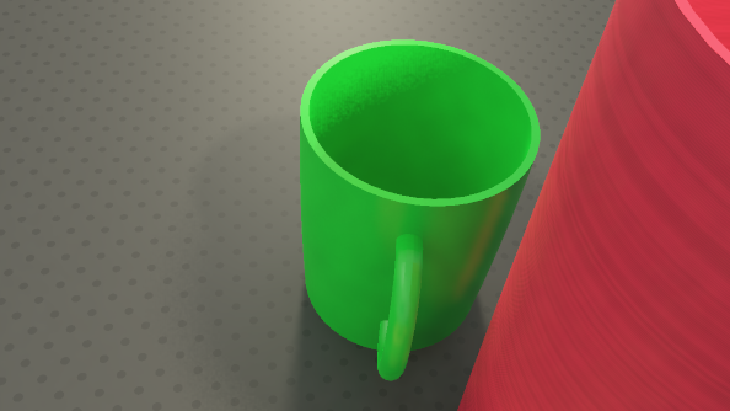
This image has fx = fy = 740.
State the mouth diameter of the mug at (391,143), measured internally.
86 mm
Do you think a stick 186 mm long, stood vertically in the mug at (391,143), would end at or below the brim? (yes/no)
no
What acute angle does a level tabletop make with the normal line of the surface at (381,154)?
3°
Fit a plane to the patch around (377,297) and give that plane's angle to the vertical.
3°
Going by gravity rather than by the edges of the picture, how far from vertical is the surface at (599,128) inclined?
0°
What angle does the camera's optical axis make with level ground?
49°
